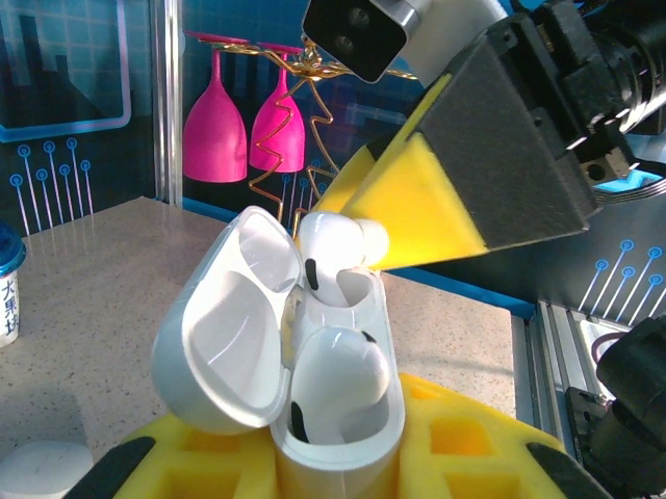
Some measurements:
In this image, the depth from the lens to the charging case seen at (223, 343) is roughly 0.060 m.
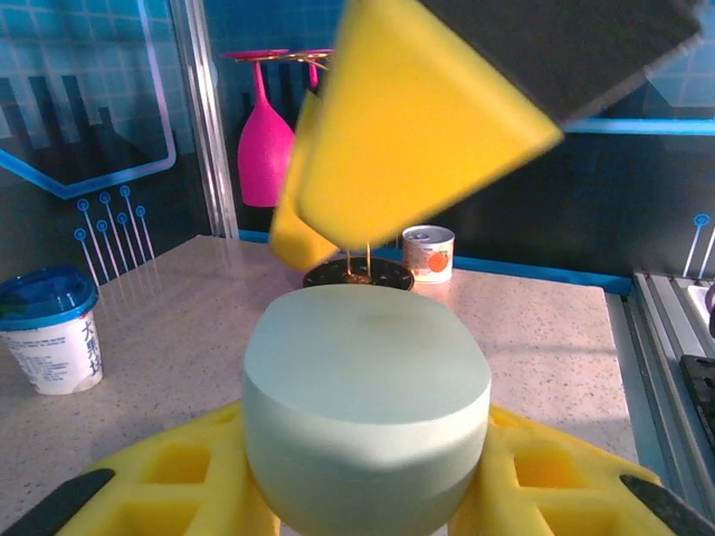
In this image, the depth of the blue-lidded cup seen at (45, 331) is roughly 0.391 m.
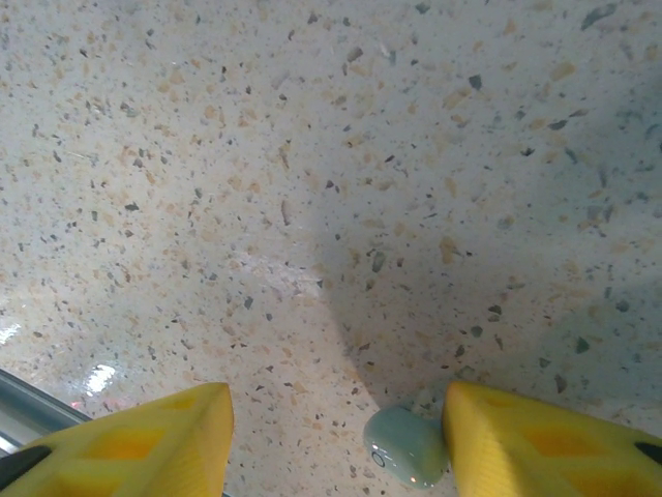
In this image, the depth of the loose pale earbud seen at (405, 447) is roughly 0.096 m.
